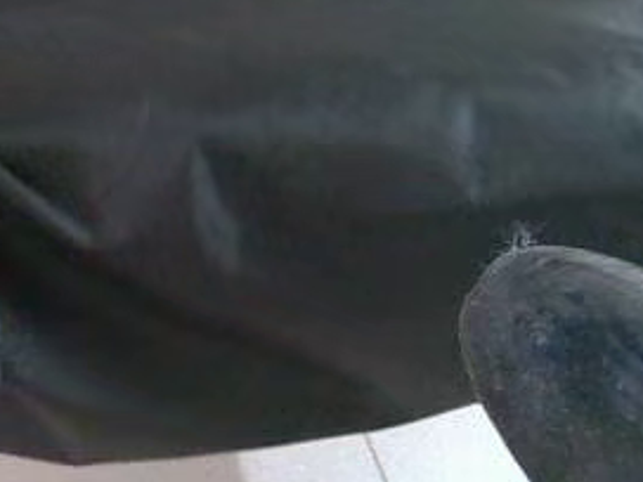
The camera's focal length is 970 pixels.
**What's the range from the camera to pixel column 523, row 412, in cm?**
roughly 9.5 centimetres

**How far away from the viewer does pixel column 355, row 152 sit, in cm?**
roughly 25.0 centimetres

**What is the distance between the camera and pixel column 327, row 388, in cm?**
roughly 27.9 centimetres

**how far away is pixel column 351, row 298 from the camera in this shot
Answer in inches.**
roughly 10.2 inches

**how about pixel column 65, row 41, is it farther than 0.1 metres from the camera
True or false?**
true

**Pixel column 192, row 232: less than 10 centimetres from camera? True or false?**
false

